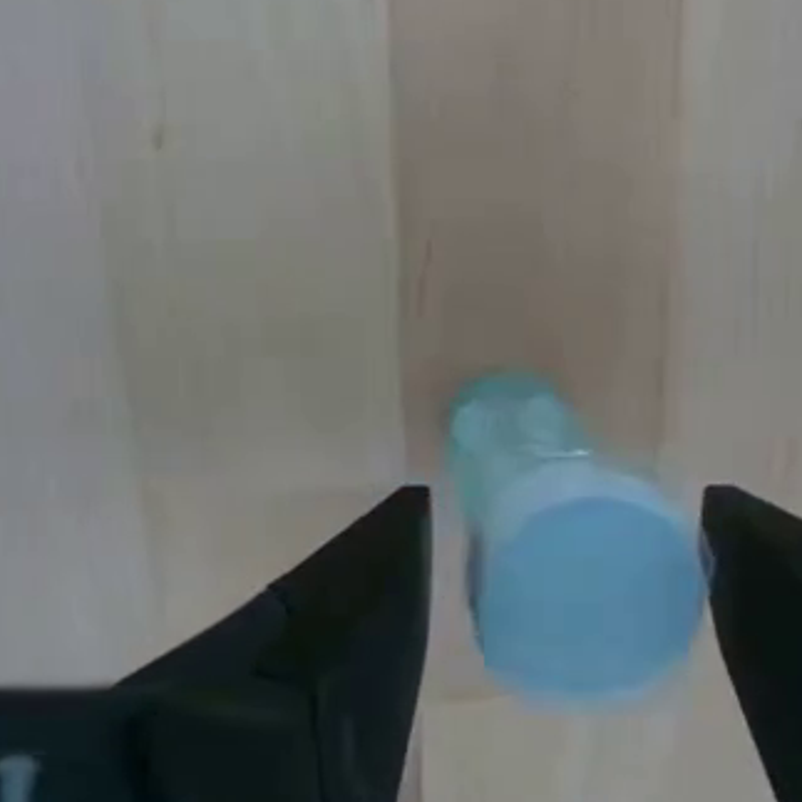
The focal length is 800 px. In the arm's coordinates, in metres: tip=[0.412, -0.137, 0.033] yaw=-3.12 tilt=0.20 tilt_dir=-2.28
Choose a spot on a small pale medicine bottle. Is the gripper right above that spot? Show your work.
Small pale medicine bottle: at (582, 592)
Going straight down, the gripper lands at: (558, 539)
Offset right in the image ≈ -0.001 m
Offset up in the image ≈ -0.001 m
Image right, in the arm's axes = (cos(yaw), sin(yaw)) = (cos(-3.12), sin(-3.12)) = (-1.000, -0.022)
Image up, in the arm's axes = (-sin(yaw), cos(yaw)) = (0.022, -1.000)
Move = offset right × image right + offset up × image up = -0.001 × (-1.000, -0.022) + (-0.001) × (0.022, -1.000) = (0.001, 0.001) m
Target = tip + move = (0.412, -0.137) + (0.001, 0.001) = (0.413, -0.136) m
Distance to move = √(0.001² + 0.001²) = 0.001 m
Lined up (within 0.02 m)? 0.001 < 0.02, so yes
